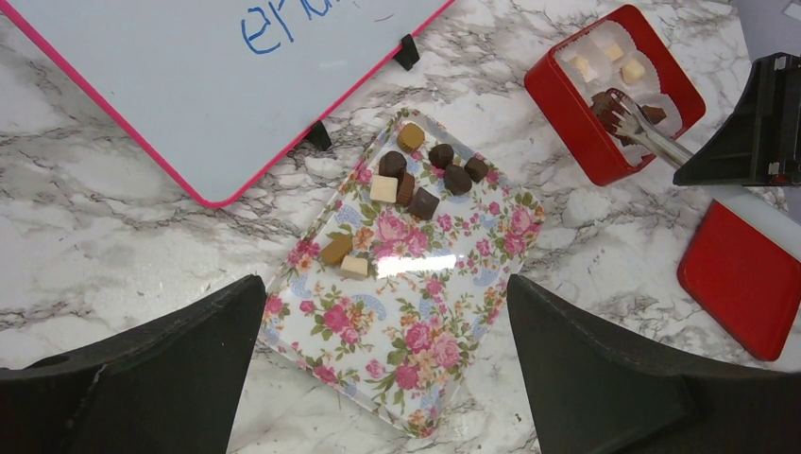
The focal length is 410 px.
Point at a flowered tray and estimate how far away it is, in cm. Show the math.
Pixel: (382, 333)
Opposite edges: (332, 386), (457, 196)
Span in the image = √((457 - 332)² + (386 - 196)²) = 227 px
Actual span ≈ 23.9 cm
Distance from the camera = focal length × actual span / span in the image = 410 × 23.9 / 227 = 43.2 cm
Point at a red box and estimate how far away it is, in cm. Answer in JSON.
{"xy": [549, 85], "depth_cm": 50.3}
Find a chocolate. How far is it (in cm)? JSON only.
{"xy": [424, 203], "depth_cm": 43.1}
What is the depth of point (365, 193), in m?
0.437
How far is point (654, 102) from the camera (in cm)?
57.2
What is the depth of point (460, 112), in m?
0.498
